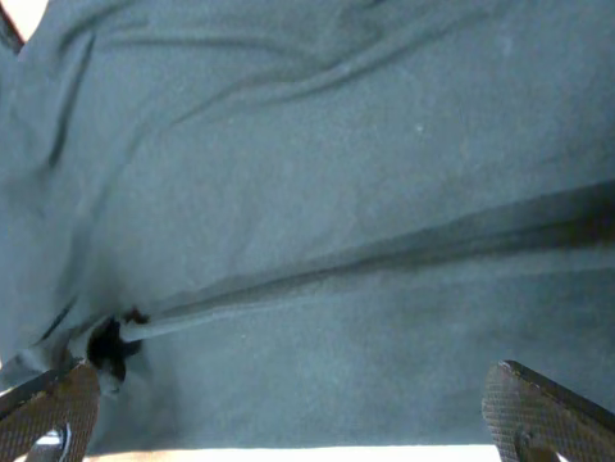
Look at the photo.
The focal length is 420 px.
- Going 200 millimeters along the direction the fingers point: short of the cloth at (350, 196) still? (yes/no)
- No
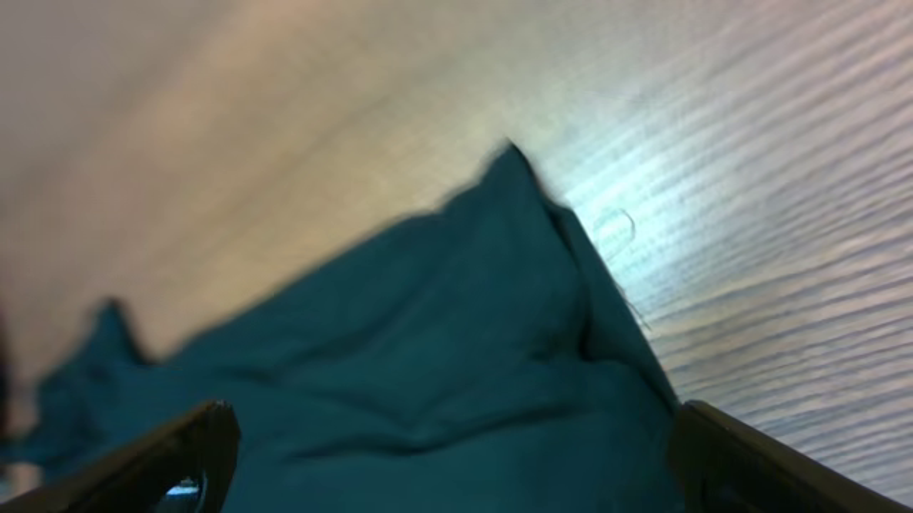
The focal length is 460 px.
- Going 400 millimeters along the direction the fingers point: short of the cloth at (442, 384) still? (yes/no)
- No
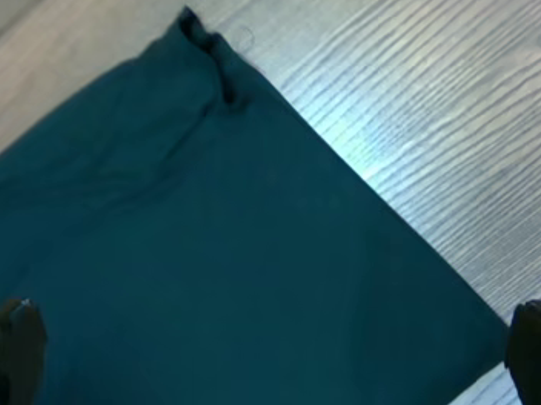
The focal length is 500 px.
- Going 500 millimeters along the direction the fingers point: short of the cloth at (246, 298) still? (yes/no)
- No
